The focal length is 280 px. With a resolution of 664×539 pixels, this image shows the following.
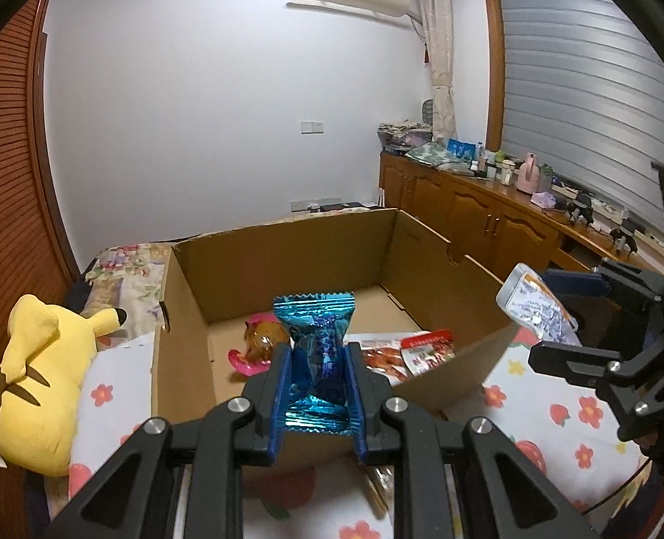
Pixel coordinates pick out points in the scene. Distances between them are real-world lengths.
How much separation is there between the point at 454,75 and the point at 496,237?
4.366 ft

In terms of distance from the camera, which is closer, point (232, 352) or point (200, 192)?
point (232, 352)

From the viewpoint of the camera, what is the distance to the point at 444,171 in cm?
157.2

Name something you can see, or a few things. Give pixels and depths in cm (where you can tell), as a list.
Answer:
- shuttered window (596, 90)
- open brown cardboard box (417, 268): 35.6 cm

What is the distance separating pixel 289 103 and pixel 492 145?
1.421 metres

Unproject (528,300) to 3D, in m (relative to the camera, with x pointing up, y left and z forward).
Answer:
(-0.017, -0.116, 0.135)

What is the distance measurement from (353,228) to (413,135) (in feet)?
6.068

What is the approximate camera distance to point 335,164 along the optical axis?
206.3 cm

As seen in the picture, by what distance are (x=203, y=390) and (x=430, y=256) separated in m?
0.295

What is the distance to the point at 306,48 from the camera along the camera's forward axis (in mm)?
1495

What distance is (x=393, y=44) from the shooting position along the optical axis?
1.672 m

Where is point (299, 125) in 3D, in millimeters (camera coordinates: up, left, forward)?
(1022, 218, 1792)

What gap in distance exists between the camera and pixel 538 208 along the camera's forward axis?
1070 mm

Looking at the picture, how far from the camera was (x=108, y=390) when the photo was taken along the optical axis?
0.234m

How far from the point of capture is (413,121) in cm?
200.5

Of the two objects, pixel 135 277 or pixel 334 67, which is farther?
pixel 334 67

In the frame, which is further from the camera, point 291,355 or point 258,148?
point 258,148

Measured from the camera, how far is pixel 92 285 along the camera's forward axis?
0.788m
